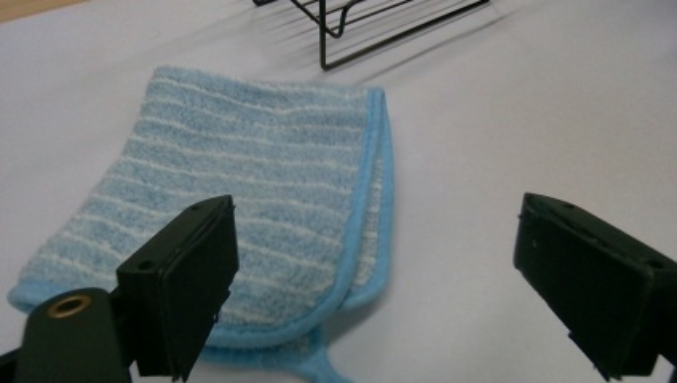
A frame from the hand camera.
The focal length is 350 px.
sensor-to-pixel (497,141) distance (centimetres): 23.4
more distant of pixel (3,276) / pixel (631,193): pixel (631,193)
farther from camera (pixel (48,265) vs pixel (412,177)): pixel (412,177)
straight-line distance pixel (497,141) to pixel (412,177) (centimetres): 7.0
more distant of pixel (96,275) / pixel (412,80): pixel (412,80)
